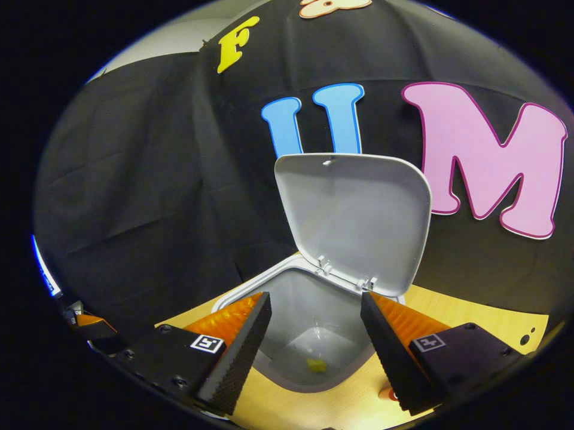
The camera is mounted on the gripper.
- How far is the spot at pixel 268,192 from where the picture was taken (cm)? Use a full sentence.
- The spot at pixel 268,192 appears at a camera distance of 59.4 centimeters.
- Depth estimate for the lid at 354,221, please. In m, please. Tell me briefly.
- The lid at 354,221 sits 0.184 meters from the camera.
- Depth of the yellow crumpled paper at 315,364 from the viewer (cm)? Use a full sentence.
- The camera sees the yellow crumpled paper at 315,364 at a depth of 31.8 centimeters.
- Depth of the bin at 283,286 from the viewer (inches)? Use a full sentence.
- From where the picture was taken, the bin at 283,286 is about 12.2 inches away.
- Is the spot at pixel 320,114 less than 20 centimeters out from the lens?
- no
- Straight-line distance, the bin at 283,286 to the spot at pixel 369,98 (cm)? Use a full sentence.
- The segment joining the bin at 283,286 and the spot at pixel 369,98 has a length of 43.5 centimeters.
